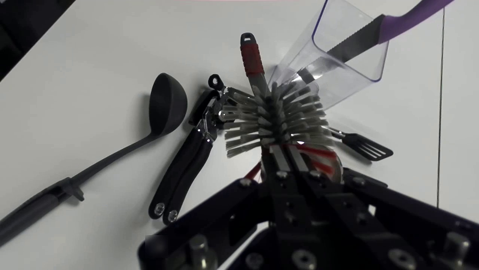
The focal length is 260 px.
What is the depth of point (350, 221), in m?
0.087
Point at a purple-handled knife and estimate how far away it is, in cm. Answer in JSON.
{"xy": [386, 26], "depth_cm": 34.4}
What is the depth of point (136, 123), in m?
0.381
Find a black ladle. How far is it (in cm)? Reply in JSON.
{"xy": [168, 103], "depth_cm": 32.0}
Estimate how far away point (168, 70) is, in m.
0.424
